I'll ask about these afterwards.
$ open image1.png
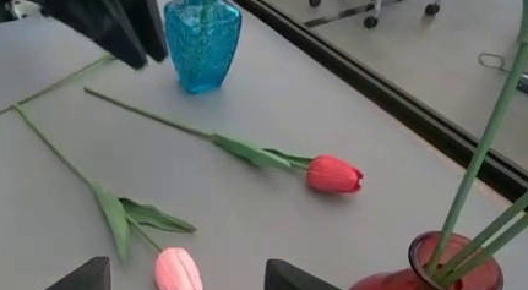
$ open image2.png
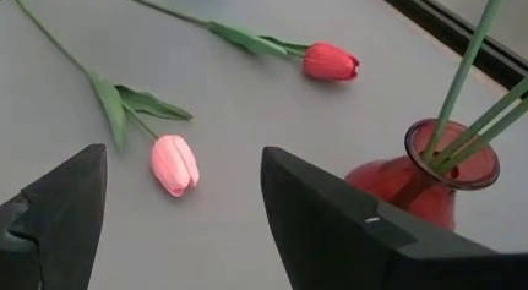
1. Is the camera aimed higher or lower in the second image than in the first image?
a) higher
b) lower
b
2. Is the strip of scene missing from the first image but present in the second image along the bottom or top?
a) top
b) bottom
b
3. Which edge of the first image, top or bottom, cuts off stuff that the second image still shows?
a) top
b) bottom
b
